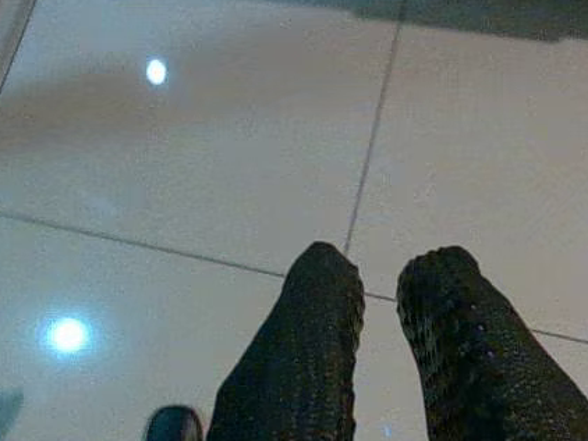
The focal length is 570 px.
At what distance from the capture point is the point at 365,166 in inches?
27.87

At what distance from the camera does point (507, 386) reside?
0.063 metres

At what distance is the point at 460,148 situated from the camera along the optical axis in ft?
2.237

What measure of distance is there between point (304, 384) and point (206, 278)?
669mm

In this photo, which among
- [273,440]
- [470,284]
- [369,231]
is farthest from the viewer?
[369,231]

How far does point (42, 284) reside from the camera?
781 millimetres

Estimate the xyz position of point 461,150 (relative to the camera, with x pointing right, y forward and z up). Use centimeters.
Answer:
(20.8, 68.0, 8.6)

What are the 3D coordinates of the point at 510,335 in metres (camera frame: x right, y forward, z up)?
(0.028, 0.070, -0.015)

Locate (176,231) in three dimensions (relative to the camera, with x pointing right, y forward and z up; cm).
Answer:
(-15.3, 75.0, -1.5)

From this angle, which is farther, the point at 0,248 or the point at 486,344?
the point at 0,248

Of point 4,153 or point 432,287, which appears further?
point 4,153

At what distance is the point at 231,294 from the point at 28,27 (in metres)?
0.543

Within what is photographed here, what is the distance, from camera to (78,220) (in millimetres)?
793

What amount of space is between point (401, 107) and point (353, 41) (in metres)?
0.121

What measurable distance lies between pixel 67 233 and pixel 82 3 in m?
0.360

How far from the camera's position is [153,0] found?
859mm

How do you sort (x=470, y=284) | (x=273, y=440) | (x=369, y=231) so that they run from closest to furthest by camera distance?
(x=273, y=440) < (x=470, y=284) < (x=369, y=231)

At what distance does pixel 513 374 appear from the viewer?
0.211 ft

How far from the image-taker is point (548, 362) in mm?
68

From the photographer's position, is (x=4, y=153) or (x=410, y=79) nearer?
(x=410, y=79)

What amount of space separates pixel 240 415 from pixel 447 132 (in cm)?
67.1

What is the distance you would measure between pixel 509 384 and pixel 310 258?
4.2 cm

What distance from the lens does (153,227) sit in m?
0.760
